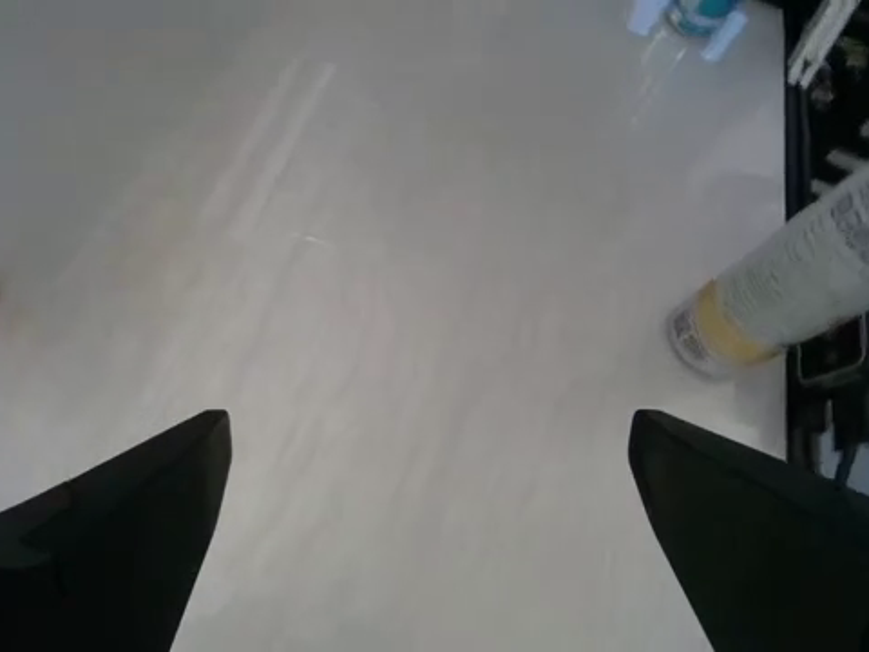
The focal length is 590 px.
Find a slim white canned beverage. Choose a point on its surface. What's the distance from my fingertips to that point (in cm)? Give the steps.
Where the fingertips would meet: pixel (425, 434), depth ≈ 11.0 cm
Slim white canned beverage: pixel (859, 247), depth ≈ 25.9 cm
Forward = object depth - fingertip depth = 25.9 - 11.0 = 14.9 cm
Right of the fingertips ≈ 20.8 cm
Down from the fingertips ≈ -5.7 cm
Total distance = √(forward² + right² + down²) = √(14.9² + 20.8² + (-5.7)²) = 26.2 cm
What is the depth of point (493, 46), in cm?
47.3
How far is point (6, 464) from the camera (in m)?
0.275
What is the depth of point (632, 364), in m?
0.363
